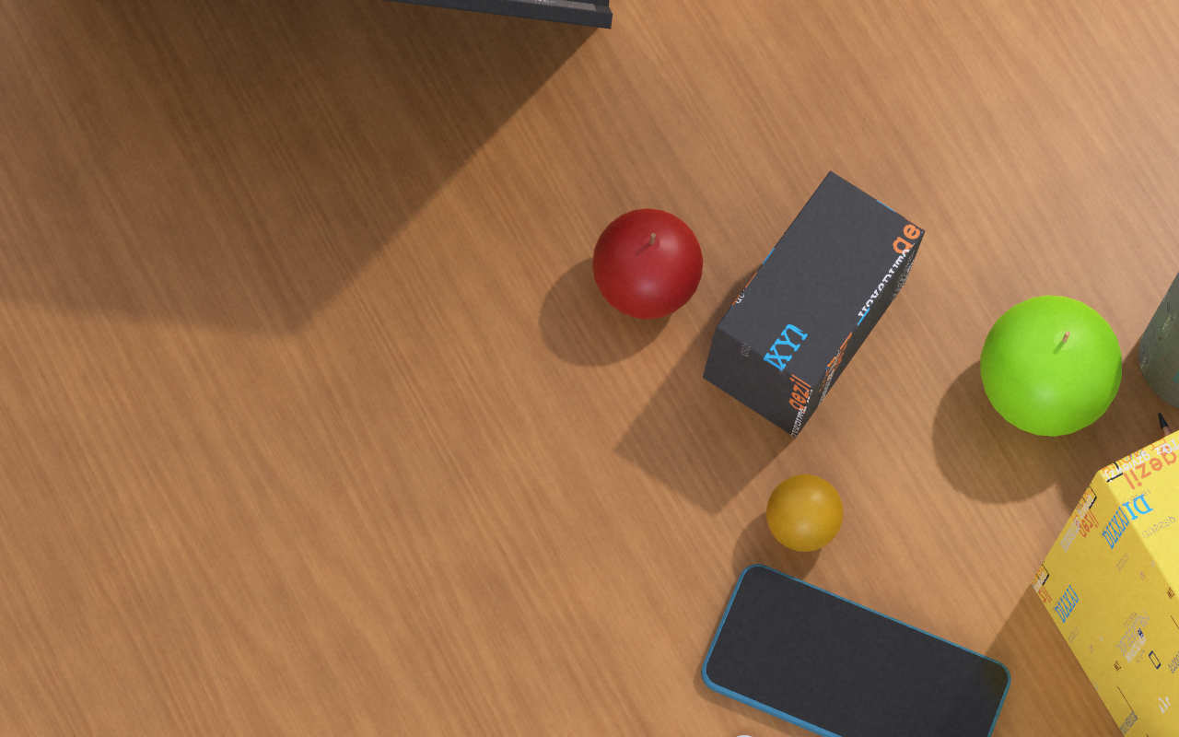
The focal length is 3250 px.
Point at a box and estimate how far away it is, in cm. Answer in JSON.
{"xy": [812, 303], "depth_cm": 179.2}
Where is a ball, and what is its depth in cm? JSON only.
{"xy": [804, 512], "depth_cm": 178.0}
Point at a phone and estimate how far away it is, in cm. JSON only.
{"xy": [846, 665], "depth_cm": 178.3}
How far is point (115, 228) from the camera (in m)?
1.86
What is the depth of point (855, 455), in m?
1.84
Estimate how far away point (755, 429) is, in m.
1.84
